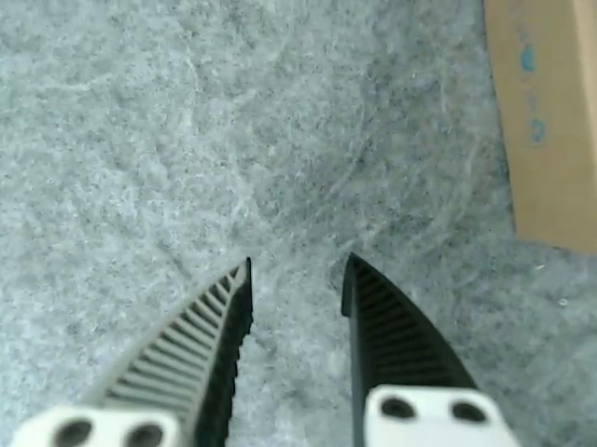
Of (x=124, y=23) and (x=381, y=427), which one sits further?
(x=124, y=23)

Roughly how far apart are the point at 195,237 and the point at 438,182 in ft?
0.30

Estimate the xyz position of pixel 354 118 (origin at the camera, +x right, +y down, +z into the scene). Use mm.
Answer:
(20, -40, 153)

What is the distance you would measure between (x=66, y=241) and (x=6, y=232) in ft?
0.08

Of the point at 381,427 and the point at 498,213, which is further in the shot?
the point at 498,213

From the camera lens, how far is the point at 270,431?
0.16 metres

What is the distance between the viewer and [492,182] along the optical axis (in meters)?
0.15

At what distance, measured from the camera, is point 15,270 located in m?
0.17

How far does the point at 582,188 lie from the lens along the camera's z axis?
11.4 cm

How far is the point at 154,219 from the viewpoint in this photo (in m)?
0.16

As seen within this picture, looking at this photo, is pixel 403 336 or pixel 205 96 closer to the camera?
pixel 403 336

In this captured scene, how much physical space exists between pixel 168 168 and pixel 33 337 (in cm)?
8.7

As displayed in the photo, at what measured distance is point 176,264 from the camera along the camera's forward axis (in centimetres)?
16.0

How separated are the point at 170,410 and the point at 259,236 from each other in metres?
0.09

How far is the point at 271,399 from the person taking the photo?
0.16m

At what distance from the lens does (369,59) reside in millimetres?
151

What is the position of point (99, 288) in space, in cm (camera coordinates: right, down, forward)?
(-7.7, 2.3, 16.3)

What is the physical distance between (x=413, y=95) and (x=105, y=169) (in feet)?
0.38

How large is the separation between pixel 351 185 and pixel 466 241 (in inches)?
1.84

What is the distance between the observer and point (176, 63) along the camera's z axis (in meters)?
0.15

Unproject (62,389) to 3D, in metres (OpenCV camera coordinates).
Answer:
(-0.094, 0.064, 0.168)
